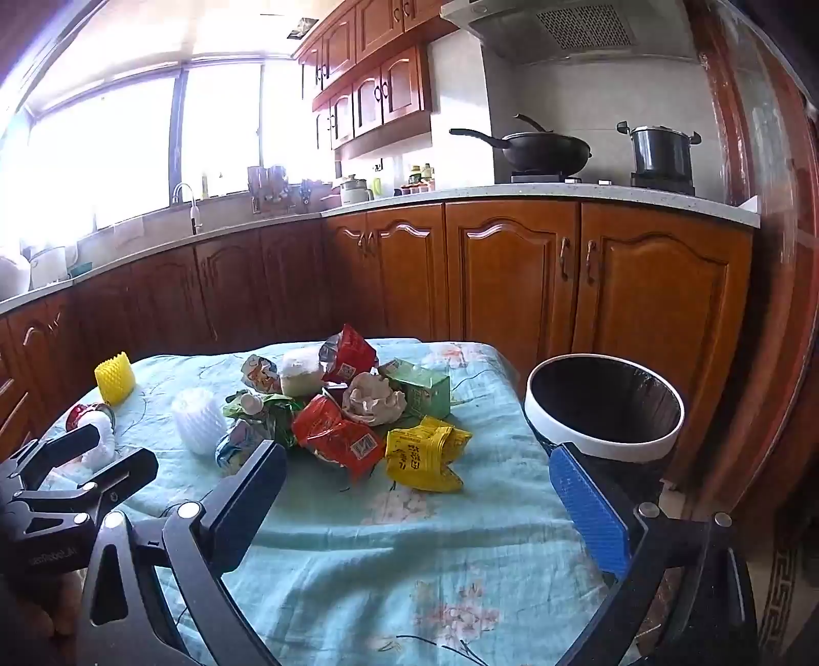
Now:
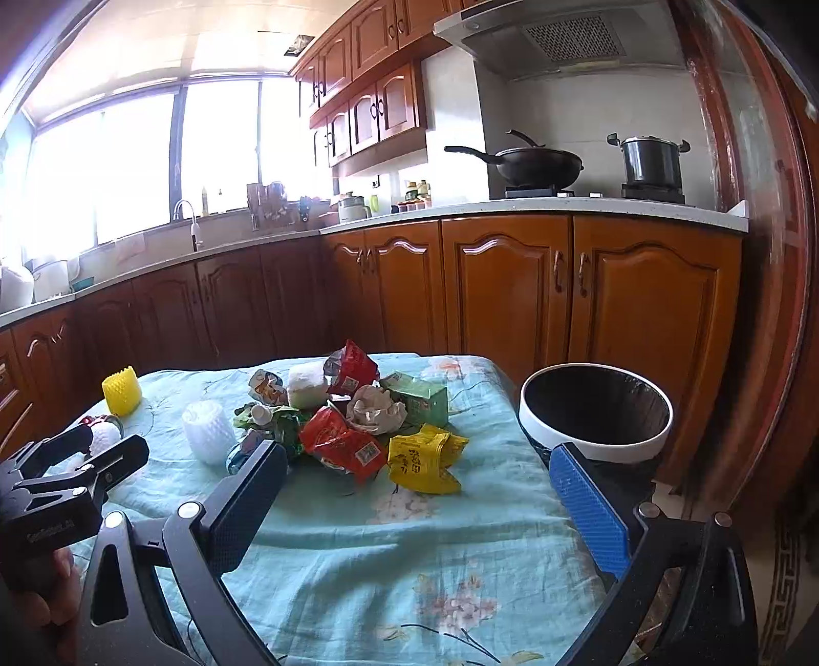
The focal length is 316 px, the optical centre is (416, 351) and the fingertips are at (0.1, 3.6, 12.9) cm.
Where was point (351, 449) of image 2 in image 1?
[346, 441]
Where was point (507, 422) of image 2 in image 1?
[512, 415]
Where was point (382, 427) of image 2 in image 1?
[380, 418]
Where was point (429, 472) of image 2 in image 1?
[429, 468]
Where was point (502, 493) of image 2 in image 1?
[507, 492]
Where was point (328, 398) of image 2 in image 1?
[323, 386]
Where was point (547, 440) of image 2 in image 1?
[554, 435]
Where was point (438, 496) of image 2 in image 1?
[439, 494]
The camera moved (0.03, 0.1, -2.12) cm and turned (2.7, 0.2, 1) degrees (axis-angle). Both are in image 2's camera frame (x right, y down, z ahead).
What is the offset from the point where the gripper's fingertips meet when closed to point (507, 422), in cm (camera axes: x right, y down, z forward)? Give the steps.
Same point in image 1: (512, 415)
Lens distortion: small
Without the rotation = (512, 415) rotated by (-2.7, -0.2, -1) degrees = (513, 429)
Disparity in y = 429 - 422 = 7 px, too small to triangulate
Depth ≈ 32.5 cm
Right of the camera ≈ 9.8 cm
Down from the camera ≈ 7.7 cm
Offset = (right, down, depth) - fingertips = (9.8, 7.7, 32.5) - (0.1, 3.6, 12.9) = (9.7, 4.1, 19.6) cm
Would the fingertips close on that exact spot? no
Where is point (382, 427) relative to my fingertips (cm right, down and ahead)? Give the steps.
Same point in image 1: (380, 418)
Lens distortion: small
Without the rotation = (380, 418) rotated by (-2.7, -0.2, -1) degrees = (380, 434)
Disparity in y = 434 - 427 = 7 px, too small to triangulate
Depth ≈ 31.3 cm
Right of the camera ≈ -3.4 cm
Down from the camera ≈ 7.7 cm
Offset = (right, down, depth) - fingertips = (-3.4, 7.7, 31.3) - (0.1, 3.6, 12.9) = (-3.5, 4.1, 18.4) cm
Would the fingertips close on that exact spot? no
